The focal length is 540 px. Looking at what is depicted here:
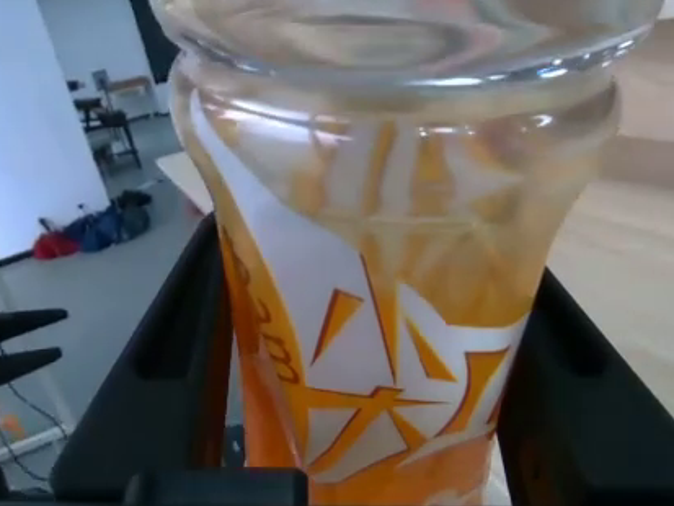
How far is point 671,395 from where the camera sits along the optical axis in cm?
30.0

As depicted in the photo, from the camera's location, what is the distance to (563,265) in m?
0.455

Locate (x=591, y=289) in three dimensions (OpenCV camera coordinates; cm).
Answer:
(19.3, 2.7, 41.1)

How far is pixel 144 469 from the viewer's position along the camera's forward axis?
0.209ft

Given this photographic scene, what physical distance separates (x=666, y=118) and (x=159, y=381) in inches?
29.19

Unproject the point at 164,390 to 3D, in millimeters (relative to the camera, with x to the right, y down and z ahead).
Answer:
(-24, 19, 74)

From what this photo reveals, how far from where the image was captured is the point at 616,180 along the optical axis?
0.595m

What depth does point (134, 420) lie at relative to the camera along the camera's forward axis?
70 millimetres

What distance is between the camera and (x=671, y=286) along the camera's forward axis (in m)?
0.392

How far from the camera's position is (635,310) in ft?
1.231

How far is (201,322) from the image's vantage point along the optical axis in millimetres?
87

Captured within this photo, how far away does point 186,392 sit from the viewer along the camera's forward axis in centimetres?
7.4

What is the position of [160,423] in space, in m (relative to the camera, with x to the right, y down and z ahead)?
(-0.023, 0.022, 0.069)
